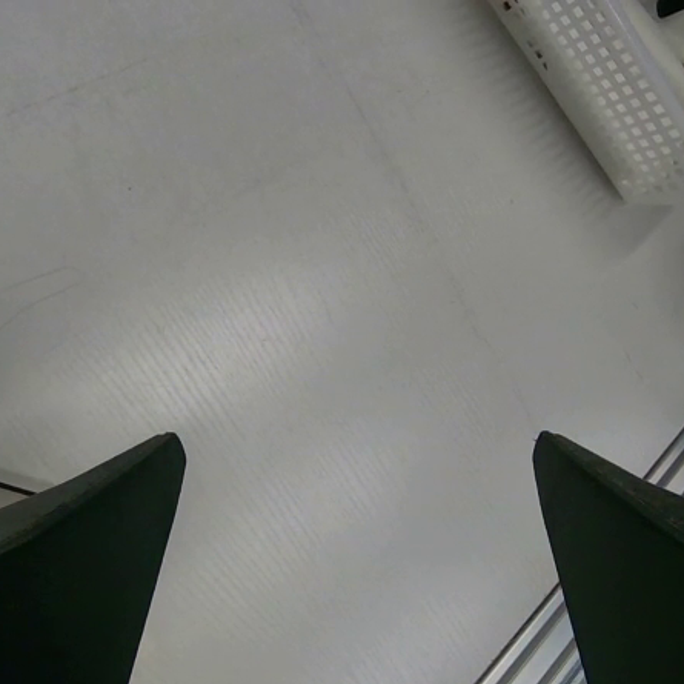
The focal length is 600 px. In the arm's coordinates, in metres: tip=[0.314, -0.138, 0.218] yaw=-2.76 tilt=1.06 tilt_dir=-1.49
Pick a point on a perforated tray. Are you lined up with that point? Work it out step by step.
Perforated tray: at (652, 108)
Going straight down, the gripper lands at: (178, 440)
Gap right in the picture ≈ 0.309 m
Gap up in the picture ≈ 0.238 m
Picture right, in the arm's axes = (cos(yaw), sin(yaw)) = (cos(-2.76), sin(-2.76)) = (-0.928, -0.372)
Picture up, in the arm's axes = (-sin(yaw), cos(yaw)) = (0.372, -0.928)
Move = gap right × picture right + gap up × picture up = 0.309 × (-0.928, -0.372) + 0.238 × (0.372, -0.928) = (-0.198, -0.336) m
New position = tip + move = (0.314, -0.138) + (-0.198, -0.336) = (0.116, -0.474) m
Length of the move = √((-0.198)² + (-0.336)²) = 0.390 m
Lined up (within 0.02 m)? 0.390 ≥ 0.02, so no
